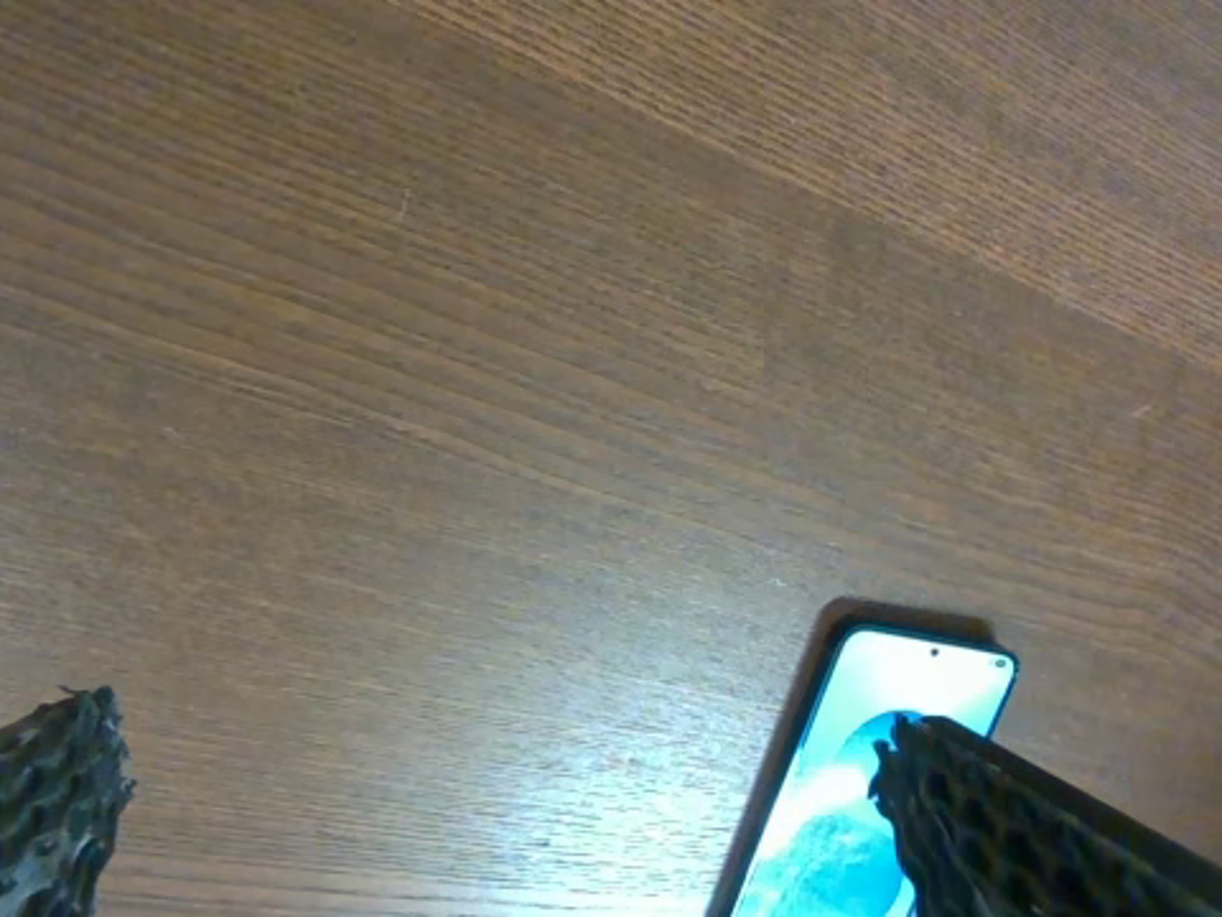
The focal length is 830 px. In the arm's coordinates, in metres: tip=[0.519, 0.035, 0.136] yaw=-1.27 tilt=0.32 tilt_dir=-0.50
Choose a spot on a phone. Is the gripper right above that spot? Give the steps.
Phone: pixel (821, 857)
Spot straight below the gripper: (398, 460)
Offset right in the image ≈ 0.149 m
Offset up in the image ≈ -0.154 m
Image right, in the arm's axes = (cos(yaw), sin(yaw)) = (cos(-1.27), sin(-1.27)) = (0.296, -0.955)
Image up, in the arm's axes = (-sin(yaw), cos(yaw)) = (0.955, 0.296)
Move = offset right × image right + offset up × image up = 0.149 × (0.296, -0.955) + (-0.154) × (0.955, 0.296) = (-0.103, -0.188) m
Target = tip + move = (0.519, 0.035) + (-0.103, -0.188) = (0.416, -0.153) m
Length of the move = √((-0.103)² + (-0.188)²) = 0.214 m
Lined up (within 0.02 m)? 0.214 ≥ 0.02, so no
